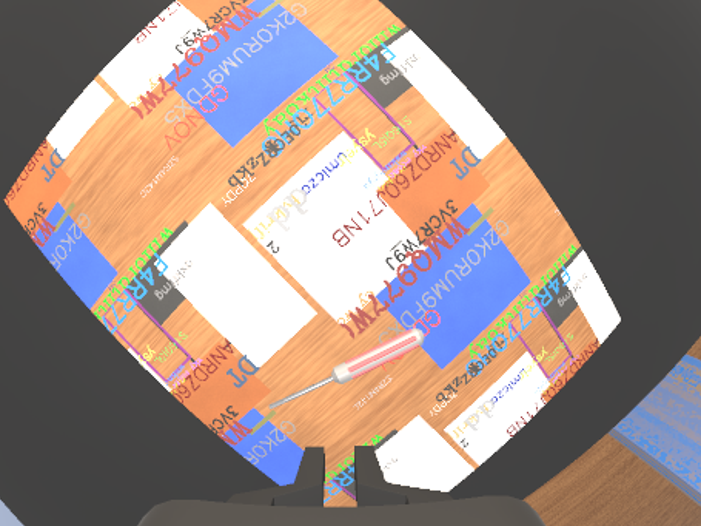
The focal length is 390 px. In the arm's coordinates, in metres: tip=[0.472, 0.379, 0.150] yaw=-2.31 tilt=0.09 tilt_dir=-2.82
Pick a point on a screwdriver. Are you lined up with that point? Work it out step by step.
Screwdriver: pixel (365, 361)
Spot straight below the gripper: (325, 364)
Offset right in the image ≈ 0.021 m
Offset up in the image ≈ 0.005 m
Image right, in the arm's axes = (cos(yaw), sin(yaw)) = (cos(-2.31), sin(-2.31)) = (-0.674, -0.739)
Image up, in the arm's axes = (-sin(yaw), cos(yaw)) = (0.739, -0.674)
Move = offset right × image right + offset up × image up = 0.021 × (-0.674, -0.739) + 0.005 × (0.739, -0.674) = (-0.010, -0.019) m
Goal = tip + move = (0.472, 0.379) + (-0.010, -0.019) = (0.462, 0.360) m
Length of the move = √((-0.010)² + (-0.019)²) = 0.021 m
Lined up (within 0.02 m)? 0.021 ≥ 0.02, so no
